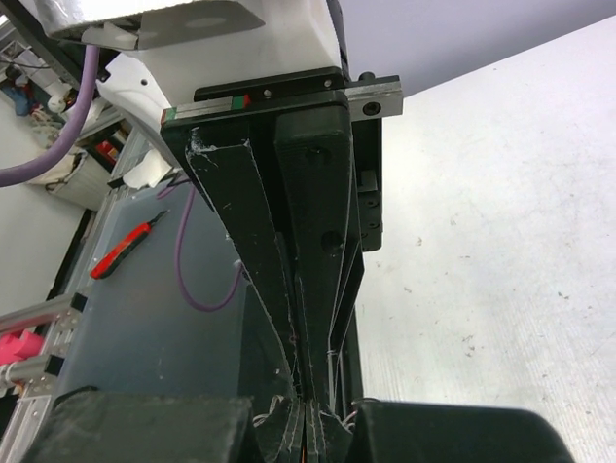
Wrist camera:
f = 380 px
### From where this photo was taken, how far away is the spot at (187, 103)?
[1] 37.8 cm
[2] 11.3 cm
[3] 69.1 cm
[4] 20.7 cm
[2] 11.3 cm

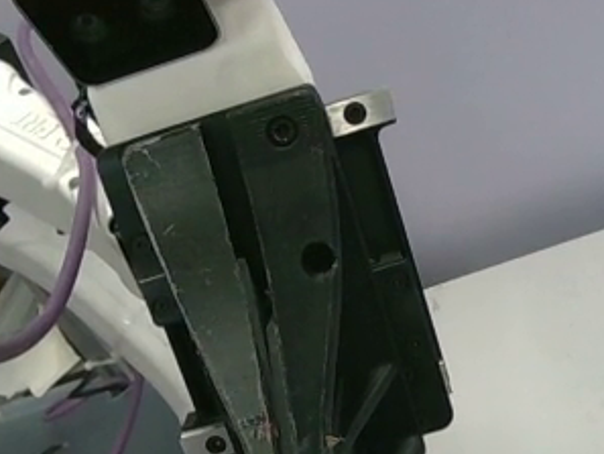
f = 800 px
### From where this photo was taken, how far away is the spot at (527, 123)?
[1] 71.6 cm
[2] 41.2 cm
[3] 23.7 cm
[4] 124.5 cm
[1] 71.6 cm

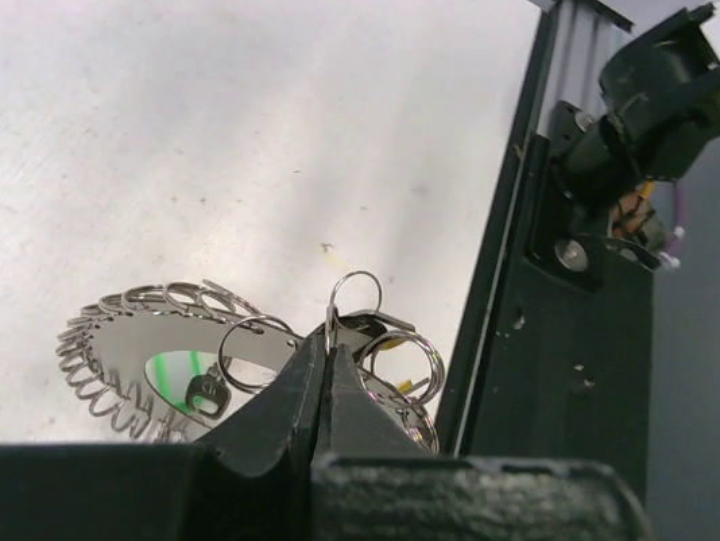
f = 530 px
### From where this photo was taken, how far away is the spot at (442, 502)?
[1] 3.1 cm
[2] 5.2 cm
[1] 3.1 cm

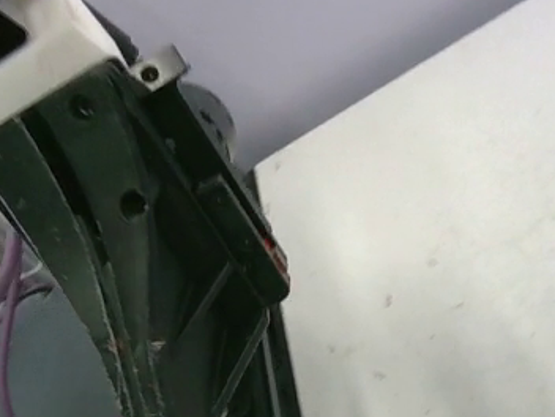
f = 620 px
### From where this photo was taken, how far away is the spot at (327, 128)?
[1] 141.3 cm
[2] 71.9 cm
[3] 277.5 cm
[2] 71.9 cm

